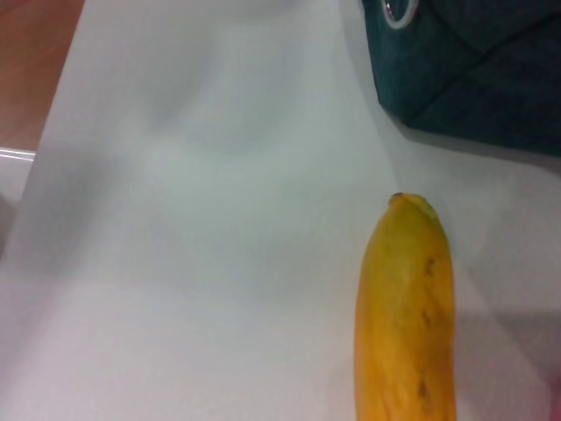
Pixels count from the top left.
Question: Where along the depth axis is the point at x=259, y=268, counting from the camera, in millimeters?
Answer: 246

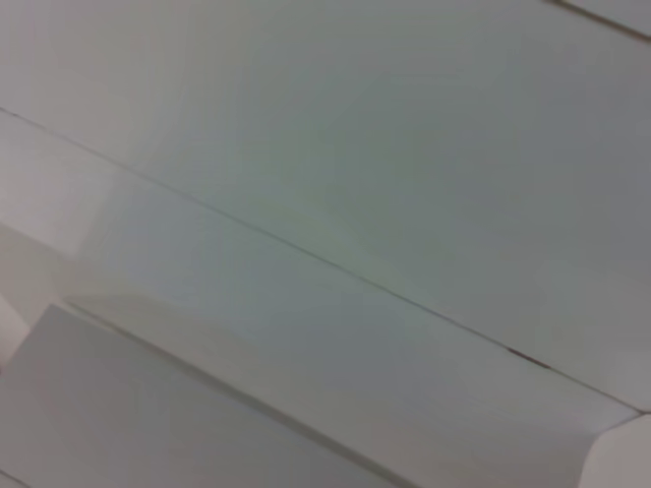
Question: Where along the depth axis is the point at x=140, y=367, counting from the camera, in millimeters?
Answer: 1458

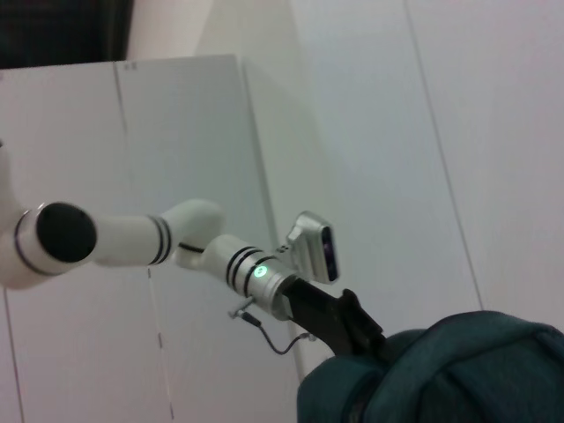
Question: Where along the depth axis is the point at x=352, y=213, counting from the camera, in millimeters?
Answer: 1119

